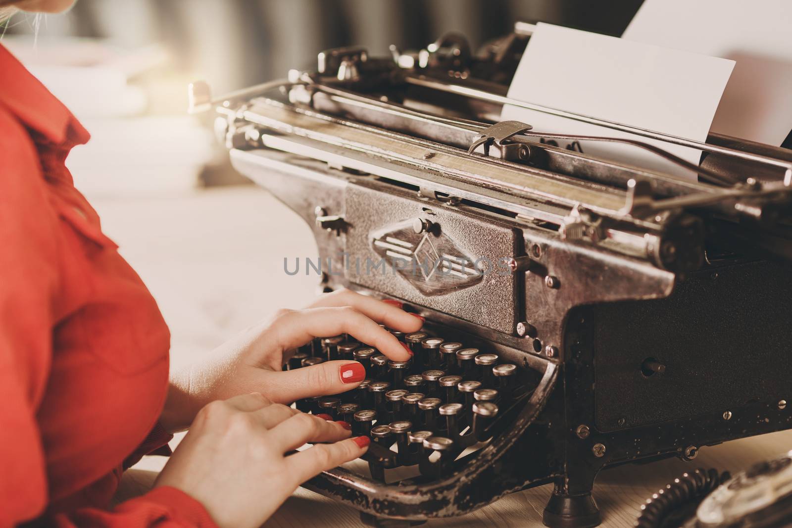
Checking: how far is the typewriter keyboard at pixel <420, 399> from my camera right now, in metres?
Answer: About 0.998 m.
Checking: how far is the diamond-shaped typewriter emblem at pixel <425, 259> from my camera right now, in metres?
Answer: About 1.078 m.
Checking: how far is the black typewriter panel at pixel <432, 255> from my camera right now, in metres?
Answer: About 1.070 m.
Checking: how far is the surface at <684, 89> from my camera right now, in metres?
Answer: About 1.070 m.
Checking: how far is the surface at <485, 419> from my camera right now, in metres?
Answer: About 0.966 m.
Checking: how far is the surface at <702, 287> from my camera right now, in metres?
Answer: About 0.990 m.
